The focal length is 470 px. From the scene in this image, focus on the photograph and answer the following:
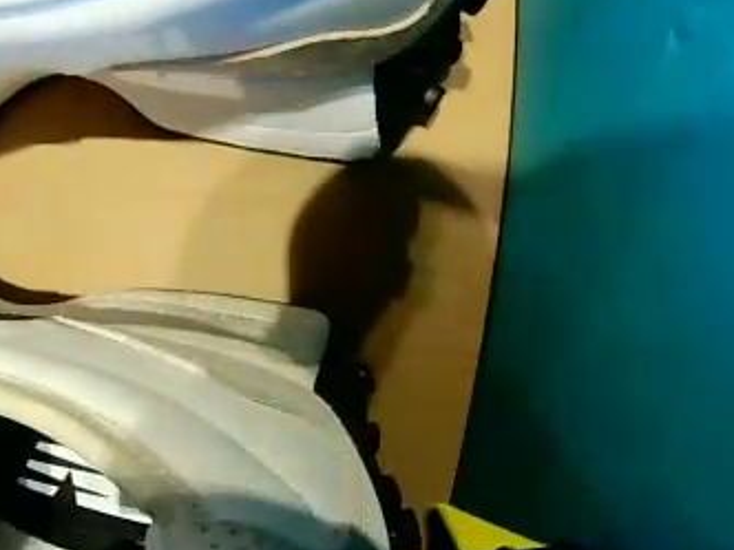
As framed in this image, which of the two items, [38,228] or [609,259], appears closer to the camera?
[609,259]

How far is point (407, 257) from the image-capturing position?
0.147 meters

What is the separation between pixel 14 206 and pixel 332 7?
0.450 feet

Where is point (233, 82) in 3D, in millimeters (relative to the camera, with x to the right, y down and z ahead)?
(-31, -46, 101)

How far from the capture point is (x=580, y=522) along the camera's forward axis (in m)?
0.079

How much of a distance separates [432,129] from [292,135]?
4.7cm

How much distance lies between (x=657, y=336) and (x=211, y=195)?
12.7 cm

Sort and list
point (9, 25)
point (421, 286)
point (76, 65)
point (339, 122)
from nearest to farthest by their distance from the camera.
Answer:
point (9, 25) → point (76, 65) → point (339, 122) → point (421, 286)

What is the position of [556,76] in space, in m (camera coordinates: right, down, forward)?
(0.056, -0.060, 0.121)

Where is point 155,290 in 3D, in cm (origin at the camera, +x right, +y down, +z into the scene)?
(-6.6, 0.3, 13.5)

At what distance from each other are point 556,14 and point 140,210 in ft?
0.476

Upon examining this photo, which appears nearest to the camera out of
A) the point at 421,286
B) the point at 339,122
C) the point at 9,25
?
the point at 9,25

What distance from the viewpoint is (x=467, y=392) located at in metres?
0.150

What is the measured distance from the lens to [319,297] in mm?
144

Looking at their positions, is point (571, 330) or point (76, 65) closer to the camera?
point (76, 65)

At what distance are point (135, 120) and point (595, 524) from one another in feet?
0.562

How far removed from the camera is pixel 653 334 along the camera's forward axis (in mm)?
72

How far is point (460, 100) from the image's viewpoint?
14.8 centimetres

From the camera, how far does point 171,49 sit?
2.93 inches

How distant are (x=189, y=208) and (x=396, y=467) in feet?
0.359

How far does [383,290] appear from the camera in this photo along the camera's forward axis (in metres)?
0.146

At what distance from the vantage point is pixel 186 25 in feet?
0.218
